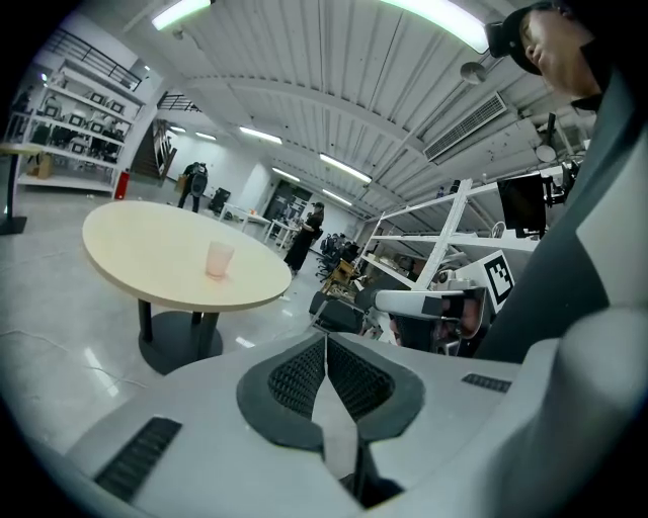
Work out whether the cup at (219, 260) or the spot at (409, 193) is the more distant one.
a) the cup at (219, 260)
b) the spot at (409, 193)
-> b) the spot at (409, 193)
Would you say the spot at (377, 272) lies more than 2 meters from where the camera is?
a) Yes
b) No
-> a) Yes
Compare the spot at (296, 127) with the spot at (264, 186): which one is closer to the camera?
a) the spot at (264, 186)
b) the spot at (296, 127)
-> b) the spot at (296, 127)
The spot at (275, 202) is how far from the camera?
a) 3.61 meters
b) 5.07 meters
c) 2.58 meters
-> b) 5.07 meters
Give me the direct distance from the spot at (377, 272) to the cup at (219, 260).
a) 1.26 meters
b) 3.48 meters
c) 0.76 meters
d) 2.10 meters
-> b) 3.48 meters
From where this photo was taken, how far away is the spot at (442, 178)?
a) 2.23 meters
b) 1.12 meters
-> a) 2.23 meters
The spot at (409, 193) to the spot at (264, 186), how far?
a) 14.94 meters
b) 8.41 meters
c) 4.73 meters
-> c) 4.73 meters
